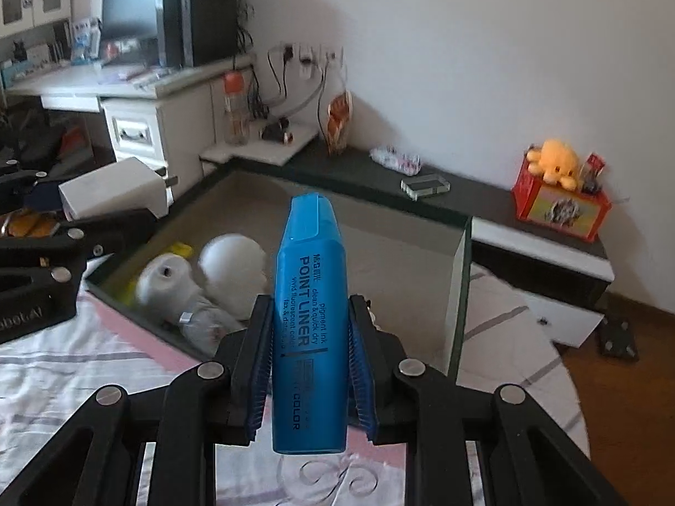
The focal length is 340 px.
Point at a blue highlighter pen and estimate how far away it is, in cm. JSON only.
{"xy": [309, 337], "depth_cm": 9.3}
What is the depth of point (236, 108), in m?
1.100
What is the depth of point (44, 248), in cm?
9.7
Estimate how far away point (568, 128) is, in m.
0.890
